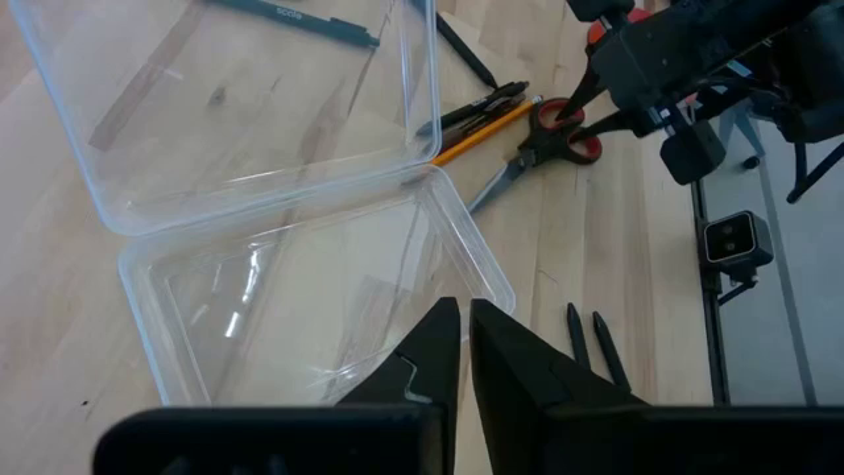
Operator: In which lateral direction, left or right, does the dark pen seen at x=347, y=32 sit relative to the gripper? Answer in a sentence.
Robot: The answer is left.
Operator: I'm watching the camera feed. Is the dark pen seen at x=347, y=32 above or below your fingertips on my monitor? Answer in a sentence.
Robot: The dark pen seen at x=347, y=32 appears above the fingertips in the picture.
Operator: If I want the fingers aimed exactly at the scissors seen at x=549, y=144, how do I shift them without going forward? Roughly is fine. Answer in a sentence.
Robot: Slide 4 inches right and 0 inches up.
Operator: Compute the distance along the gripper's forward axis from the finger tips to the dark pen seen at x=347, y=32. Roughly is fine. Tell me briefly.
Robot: Around 12 inches to go.
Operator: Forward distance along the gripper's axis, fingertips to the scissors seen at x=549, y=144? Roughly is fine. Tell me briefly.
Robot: 11 inches or so.
